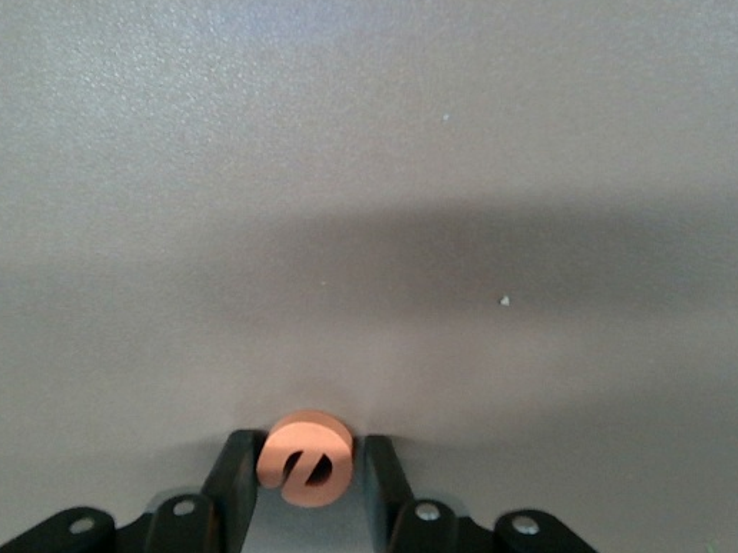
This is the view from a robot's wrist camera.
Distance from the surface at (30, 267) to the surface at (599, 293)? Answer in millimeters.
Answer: 152 millimeters
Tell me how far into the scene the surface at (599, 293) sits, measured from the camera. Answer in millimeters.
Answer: 145 millimeters
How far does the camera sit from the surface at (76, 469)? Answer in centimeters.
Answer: 15.9 centimeters
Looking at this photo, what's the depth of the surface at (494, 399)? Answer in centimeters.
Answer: 15.1 centimeters
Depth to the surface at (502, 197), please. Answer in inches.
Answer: 5.5 inches
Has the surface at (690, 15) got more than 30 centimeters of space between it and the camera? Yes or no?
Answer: no
